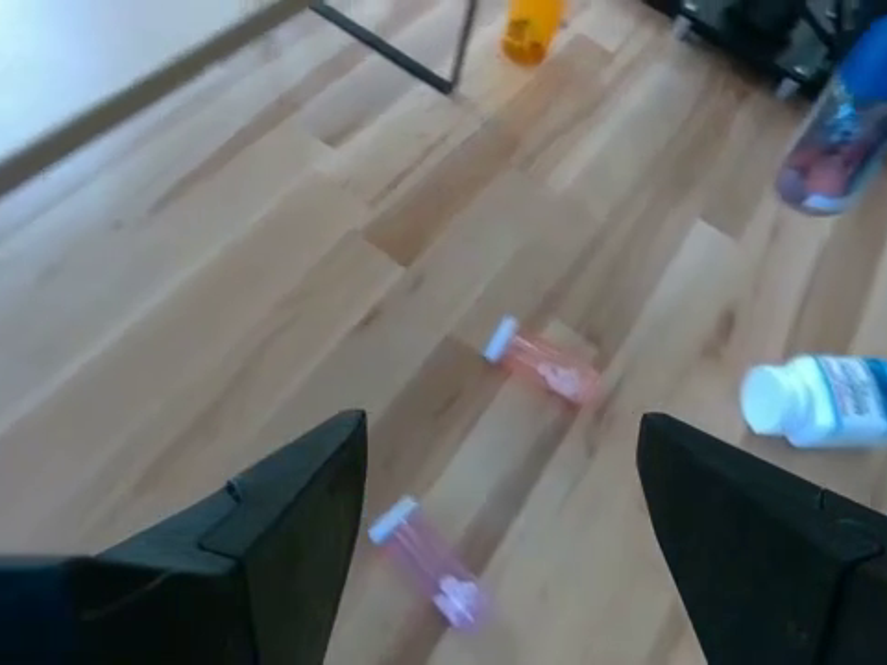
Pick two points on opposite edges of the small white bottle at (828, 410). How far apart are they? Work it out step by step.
Physical size: about 5.1 cm
Endpoints: (828, 357), (828, 446)
Size in the image = 446 - 357 = 89 px
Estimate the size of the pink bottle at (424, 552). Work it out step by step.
Physical size: about 6.8 cm
Endpoints: (387, 513), (483, 615)
Size in the image = sqrt((483 - 387)^2 + (615 - 513)^2) = 140 px
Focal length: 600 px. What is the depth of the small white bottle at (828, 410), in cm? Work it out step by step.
Distance from the camera = focal length * physical size / size in the image = 600 * 5.1 / 89 = 34.4 cm
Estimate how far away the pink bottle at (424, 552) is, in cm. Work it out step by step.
Distance from the camera = focal length * physical size / size in the image = 600 * 6.8 / 140 = 29.1 cm
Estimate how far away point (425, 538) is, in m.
0.297
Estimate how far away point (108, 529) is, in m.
0.274
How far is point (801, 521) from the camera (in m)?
0.066
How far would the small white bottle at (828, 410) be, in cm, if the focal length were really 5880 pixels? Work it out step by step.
Distance from the camera = focal length * physical size / size in the image = 5880 * 5.1 / 89 = 336.9 cm
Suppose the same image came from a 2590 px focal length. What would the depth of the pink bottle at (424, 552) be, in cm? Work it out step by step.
Distance from the camera = focal length * physical size / size in the image = 2590 * 6.8 / 140 = 125.8 cm
